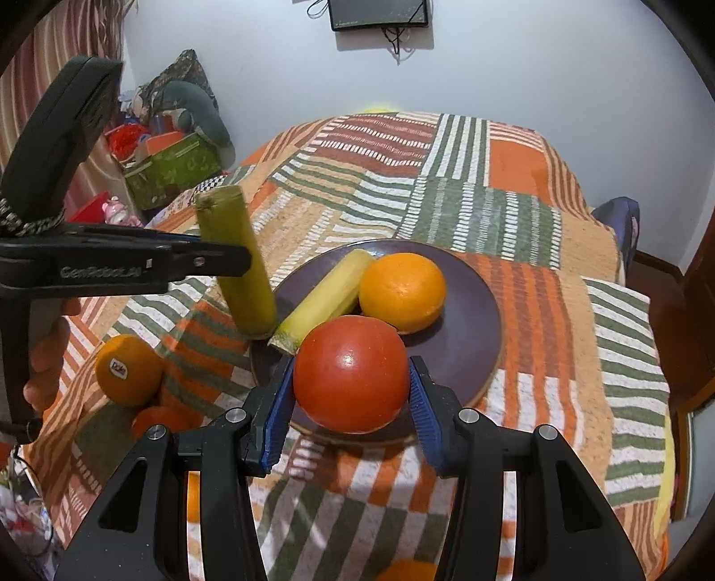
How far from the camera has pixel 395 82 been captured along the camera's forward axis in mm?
885

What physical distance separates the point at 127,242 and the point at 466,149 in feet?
1.576

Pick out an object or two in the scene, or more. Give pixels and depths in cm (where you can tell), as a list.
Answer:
- red-orange fruit (159, 420)
- red tomato (351, 373): 9.3 cm
- dark plate (474, 313): 18.9 cm

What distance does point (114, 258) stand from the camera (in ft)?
0.213

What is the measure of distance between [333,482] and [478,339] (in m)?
0.130

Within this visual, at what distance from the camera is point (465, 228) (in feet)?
1.047

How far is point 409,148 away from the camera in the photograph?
41.6 centimetres

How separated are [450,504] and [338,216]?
1.059 ft

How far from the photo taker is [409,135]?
430 mm

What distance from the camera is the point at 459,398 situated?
0.478ft

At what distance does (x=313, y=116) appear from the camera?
3.608 feet

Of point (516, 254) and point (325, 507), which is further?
point (516, 254)

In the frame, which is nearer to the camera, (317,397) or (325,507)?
(317,397)

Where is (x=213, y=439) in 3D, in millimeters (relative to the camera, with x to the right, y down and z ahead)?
(-38, 40, 62)

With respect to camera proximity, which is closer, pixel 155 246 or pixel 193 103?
pixel 155 246

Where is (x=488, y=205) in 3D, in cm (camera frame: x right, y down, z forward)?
(18.0, -11.8, 31.5)

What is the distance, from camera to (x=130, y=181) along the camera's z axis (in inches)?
42.62

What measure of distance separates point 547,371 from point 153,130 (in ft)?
5.608
